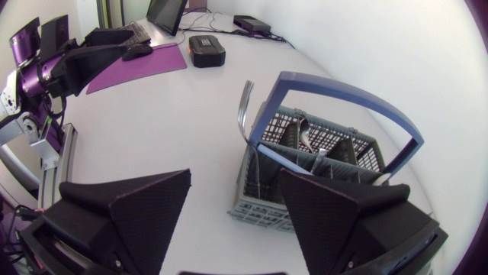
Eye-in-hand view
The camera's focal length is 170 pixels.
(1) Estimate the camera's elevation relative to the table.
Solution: Approximately 274 mm.
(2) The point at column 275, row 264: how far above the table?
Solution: Approximately 0 mm.
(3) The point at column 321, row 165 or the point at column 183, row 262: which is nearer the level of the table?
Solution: The point at column 183, row 262.
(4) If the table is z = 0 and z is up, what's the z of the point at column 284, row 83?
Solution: Approximately 202 mm.
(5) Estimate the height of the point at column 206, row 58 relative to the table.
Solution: Approximately 35 mm.
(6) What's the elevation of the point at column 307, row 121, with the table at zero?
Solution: Approximately 113 mm.
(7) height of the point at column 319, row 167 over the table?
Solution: Approximately 101 mm.
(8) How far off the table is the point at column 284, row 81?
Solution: Approximately 203 mm.
